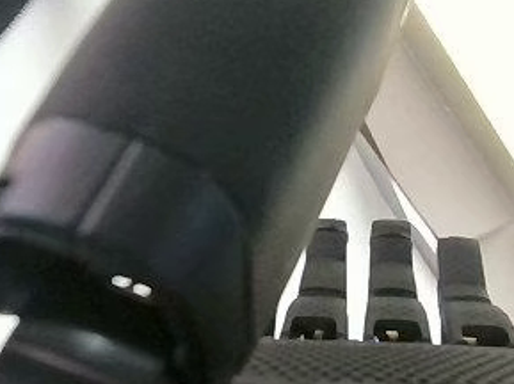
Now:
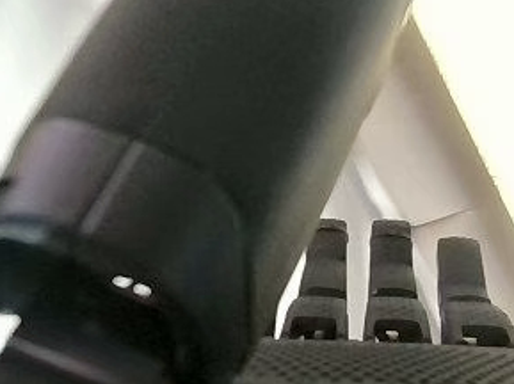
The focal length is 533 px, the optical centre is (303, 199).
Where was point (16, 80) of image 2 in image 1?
[6, 142]
